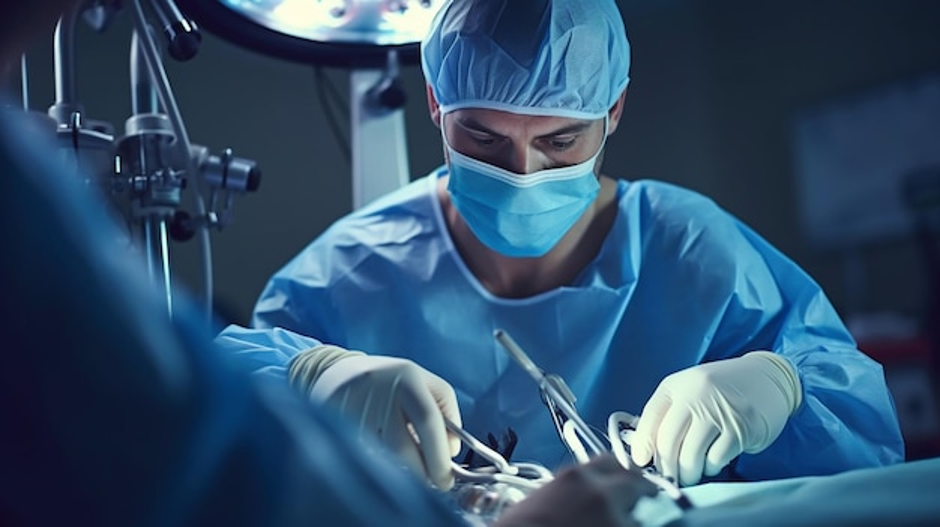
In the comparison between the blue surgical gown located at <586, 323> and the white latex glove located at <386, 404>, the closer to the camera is the white latex glove.
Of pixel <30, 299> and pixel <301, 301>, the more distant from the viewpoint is pixel <301, 301>.
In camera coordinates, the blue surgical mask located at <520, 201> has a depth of 150 cm.
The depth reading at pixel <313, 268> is 158 cm.
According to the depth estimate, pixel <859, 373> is 141 cm from the camera.
